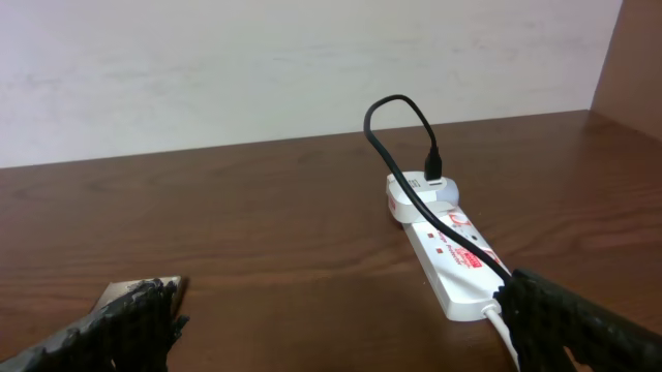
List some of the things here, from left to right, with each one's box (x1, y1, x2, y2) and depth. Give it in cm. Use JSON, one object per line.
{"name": "black USB cable", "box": [364, 95, 511, 283], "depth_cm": 33.6}
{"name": "white plug adapter", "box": [386, 172, 459, 223], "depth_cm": 33.3}
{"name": "white plug adapter", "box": [403, 208, 505, 321], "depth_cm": 27.2}

